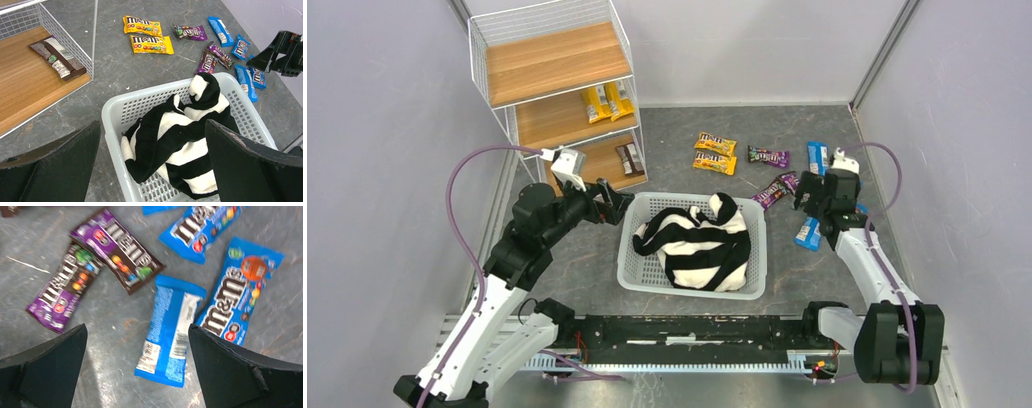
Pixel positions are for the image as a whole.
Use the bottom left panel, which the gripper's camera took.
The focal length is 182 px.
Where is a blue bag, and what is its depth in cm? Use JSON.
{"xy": [170, 328], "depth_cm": 21.9}
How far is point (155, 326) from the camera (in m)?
0.223
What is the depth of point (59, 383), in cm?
9.8
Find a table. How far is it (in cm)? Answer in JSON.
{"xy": [117, 319], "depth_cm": 24.8}
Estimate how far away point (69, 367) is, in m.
0.110
